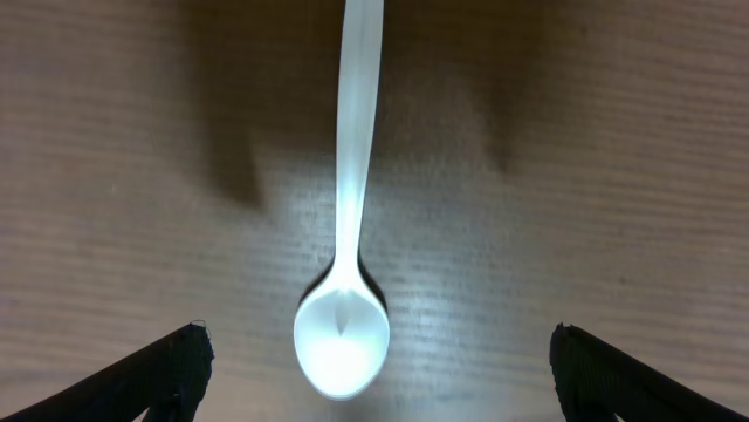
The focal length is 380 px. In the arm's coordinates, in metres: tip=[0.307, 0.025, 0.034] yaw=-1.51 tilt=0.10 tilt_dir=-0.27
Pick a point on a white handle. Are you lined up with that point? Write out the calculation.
White handle: at (357, 75)
Where the gripper would land: (371, 258)
Offset right in the picture ≈ -0.004 m
Offset up in the picture ≈ 0.063 m
Picture right, in the arm's axes = (cos(yaw), sin(yaw)) = (cos(-1.51), sin(-1.51)) = (0.061, -0.998)
Picture up, in the arm's axes = (-sin(yaw), cos(yaw)) = (0.998, 0.061)
Move = offset right × picture right + offset up × picture up = -0.004 × (0.061, -0.998) + 0.063 × (0.998, 0.061) = (0.063, 0.008) m
Goal = tip + move = (0.307, 0.025) + (0.063, 0.008) = (0.370, 0.033) m
Length of the move = √(0.063² + 0.008²) = 0.064 m
Lined up (within 0.02 m)? 0.064 ≥ 0.02, so no
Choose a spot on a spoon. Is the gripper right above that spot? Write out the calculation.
Spoon: at (342, 326)
Where the gripper would land: (371, 258)
Offset right in the picture ≈ -0.011 m
Offset up in the picture ≈ -0.025 m
Picture right, in the arm's axes = (cos(yaw), sin(yaw)) = (cos(-1.51), sin(-1.51)) = (0.061, -0.998)
Picture up, in the arm's axes = (-sin(yaw), cos(yaw)) = (0.998, 0.061)
Move = offset right × picture right + offset up × picture up = -0.011 × (0.061, -0.998) + (-0.025) × (0.998, 0.061) = (-0.026, 0.009) m
Goal = tip + move = (0.307, 0.025) + (-0.026, 0.009) = (0.281, 0.034) m
Length of the move = √((-0.026)² + 0.009²) = 0.028 m
Lined up (within 0.02 m)? 0.028 ≥ 0.02, so no
